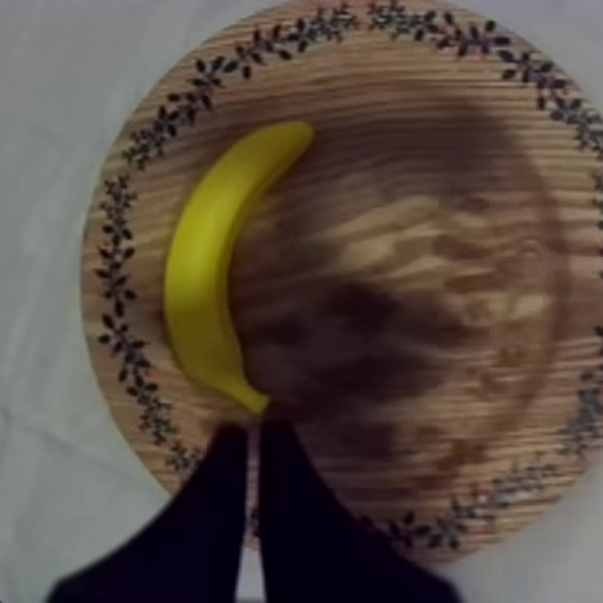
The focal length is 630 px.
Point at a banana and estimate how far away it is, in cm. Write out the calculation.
Location: (263, 153)
Edges: (208, 385), (250, 134)
Apparent size = √((250 − 208)² + (385 − 134)²) = 254 px
Physical size ≈ 12.7 cm
Distance from the camera = focal length × physical size ÷ apparent size = 630 × 12.7 ÷ 254 = 31.5 cm
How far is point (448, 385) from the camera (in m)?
0.309
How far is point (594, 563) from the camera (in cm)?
29.7
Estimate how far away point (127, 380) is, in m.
0.336
